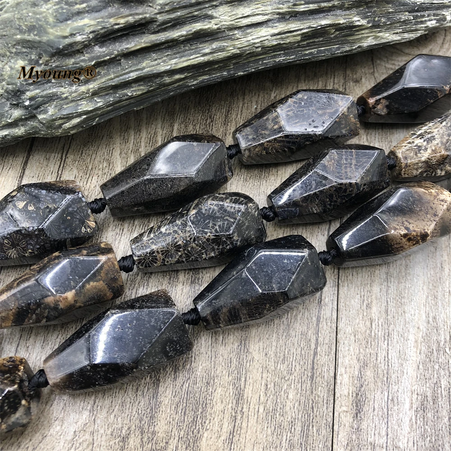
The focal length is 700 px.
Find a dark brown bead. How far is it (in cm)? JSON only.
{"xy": [298, 126], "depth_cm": 18.8}
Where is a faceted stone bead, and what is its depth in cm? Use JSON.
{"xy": [119, 345], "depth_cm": 16.3}
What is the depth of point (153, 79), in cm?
18.2
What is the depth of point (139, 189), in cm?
18.0
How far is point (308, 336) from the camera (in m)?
0.177
